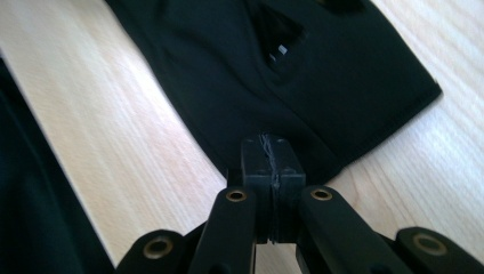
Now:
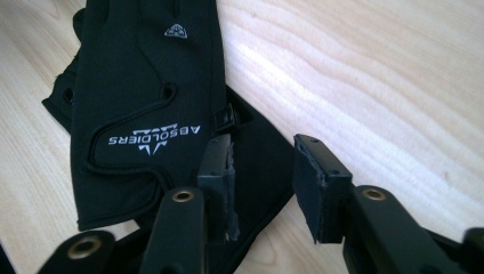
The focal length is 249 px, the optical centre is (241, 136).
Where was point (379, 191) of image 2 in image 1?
on the gripper
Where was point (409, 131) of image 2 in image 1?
out of view
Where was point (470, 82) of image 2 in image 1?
out of view
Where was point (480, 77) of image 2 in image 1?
out of view
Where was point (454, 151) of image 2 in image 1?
out of view
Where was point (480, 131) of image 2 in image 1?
out of view
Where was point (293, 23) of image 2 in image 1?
out of view
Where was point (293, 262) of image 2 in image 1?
[380, 210]
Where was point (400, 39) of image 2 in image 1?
out of view
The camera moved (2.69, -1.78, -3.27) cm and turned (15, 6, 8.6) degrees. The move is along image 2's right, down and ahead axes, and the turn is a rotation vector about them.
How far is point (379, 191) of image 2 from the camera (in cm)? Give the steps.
Same point in image 1: it moves with the camera, so can't triangulate
Depth by eye ≈ 7.0 cm
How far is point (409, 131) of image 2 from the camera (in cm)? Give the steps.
Same point in image 1: out of view, so can't triangulate
Depth by eye ≈ 15.0 cm
